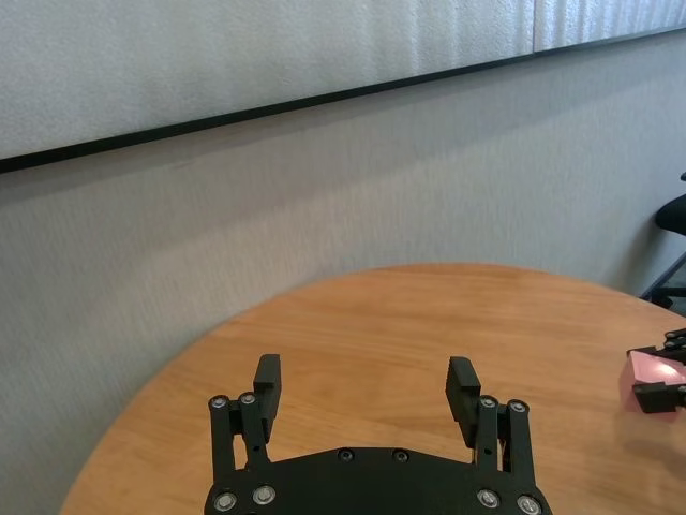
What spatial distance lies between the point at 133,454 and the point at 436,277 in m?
0.403

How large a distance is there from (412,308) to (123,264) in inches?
13.13

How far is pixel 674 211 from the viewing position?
1.495 meters

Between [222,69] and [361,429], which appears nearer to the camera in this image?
[361,429]

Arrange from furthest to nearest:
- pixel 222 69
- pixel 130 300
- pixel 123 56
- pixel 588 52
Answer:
pixel 588 52
pixel 130 300
pixel 222 69
pixel 123 56

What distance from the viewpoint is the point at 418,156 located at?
69.3 centimetres

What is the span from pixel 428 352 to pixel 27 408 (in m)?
0.424

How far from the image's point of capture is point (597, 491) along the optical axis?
27.8 centimetres

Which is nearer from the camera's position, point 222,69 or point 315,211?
point 222,69

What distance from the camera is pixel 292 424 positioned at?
14.69 inches

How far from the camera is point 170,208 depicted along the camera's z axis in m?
0.473

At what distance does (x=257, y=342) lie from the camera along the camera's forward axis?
495 millimetres

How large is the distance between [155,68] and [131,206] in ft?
0.468

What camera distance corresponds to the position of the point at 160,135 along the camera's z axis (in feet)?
1.377

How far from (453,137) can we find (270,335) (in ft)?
1.557

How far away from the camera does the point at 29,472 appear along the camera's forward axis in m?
0.455

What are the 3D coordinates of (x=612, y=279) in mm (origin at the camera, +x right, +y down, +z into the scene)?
(949, 61, 1442)

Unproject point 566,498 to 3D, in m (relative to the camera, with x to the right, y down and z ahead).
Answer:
(0.152, 0.157, 0.278)

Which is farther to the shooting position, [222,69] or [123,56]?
[222,69]

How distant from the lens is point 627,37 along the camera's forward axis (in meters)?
0.982

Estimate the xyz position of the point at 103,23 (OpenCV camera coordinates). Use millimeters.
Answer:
(-208, -211, 369)

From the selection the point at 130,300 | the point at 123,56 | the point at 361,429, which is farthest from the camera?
the point at 130,300

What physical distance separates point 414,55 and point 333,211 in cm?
25.2
